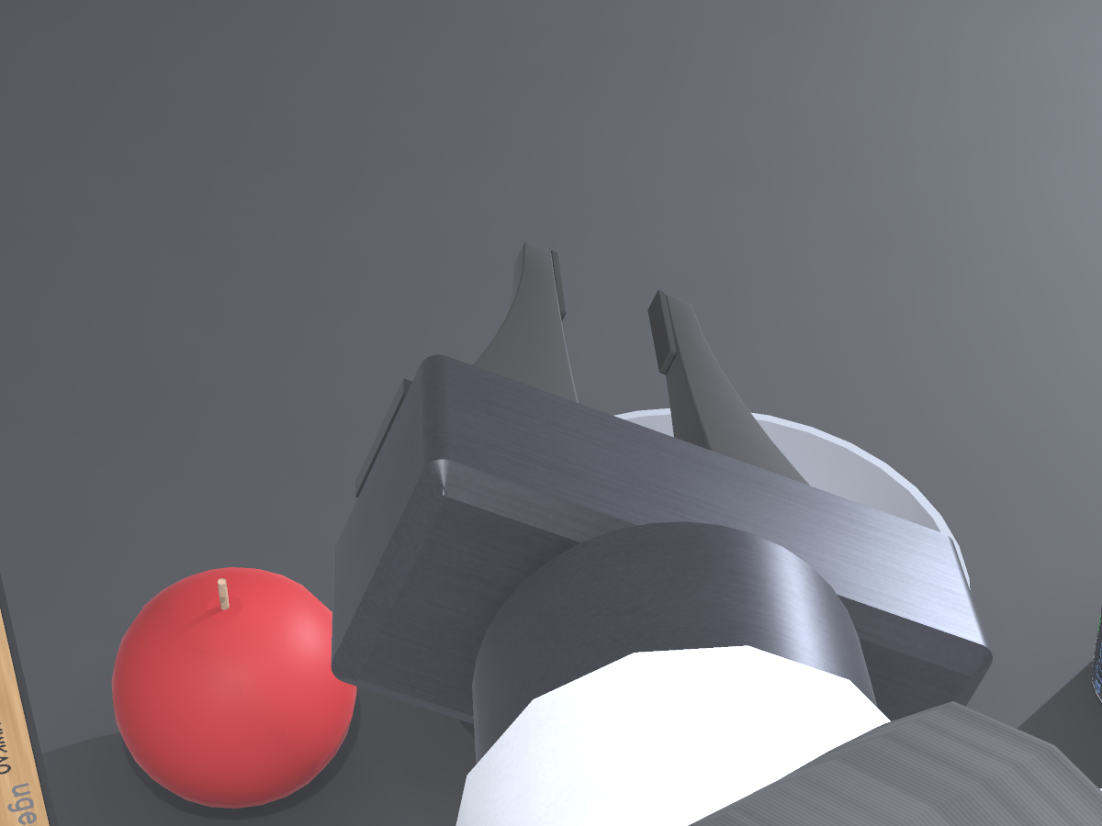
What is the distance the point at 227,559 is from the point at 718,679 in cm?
55.3

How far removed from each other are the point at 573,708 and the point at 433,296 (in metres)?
0.65

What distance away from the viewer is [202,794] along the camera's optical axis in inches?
31.59

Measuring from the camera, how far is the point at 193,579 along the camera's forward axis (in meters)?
0.82

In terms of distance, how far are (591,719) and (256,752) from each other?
432 millimetres

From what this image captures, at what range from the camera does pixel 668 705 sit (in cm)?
36.9

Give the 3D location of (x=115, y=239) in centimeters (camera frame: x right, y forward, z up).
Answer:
(-16.4, 104.7, 6.6)

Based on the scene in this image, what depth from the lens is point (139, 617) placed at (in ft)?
2.67

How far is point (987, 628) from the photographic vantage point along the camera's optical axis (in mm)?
884

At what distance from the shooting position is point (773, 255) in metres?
1.03

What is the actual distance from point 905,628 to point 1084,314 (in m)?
0.59

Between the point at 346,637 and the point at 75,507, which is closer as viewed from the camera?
the point at 346,637

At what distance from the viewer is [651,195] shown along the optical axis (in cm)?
106.4

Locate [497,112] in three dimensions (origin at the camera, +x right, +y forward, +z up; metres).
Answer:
(-0.021, 1.108, 0.120)

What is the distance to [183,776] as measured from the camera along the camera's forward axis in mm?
798

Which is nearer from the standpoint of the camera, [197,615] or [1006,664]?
[197,615]

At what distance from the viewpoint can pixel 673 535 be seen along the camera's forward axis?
414 mm

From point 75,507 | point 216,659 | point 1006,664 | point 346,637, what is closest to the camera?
point 346,637

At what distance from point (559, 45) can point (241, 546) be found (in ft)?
1.04

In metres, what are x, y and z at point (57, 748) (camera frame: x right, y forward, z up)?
(-0.151, 0.849, -0.103)

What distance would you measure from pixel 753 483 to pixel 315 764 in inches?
14.93

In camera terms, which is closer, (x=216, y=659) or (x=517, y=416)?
(x=517, y=416)

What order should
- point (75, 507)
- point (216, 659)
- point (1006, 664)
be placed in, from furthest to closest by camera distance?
point (75, 507)
point (1006, 664)
point (216, 659)
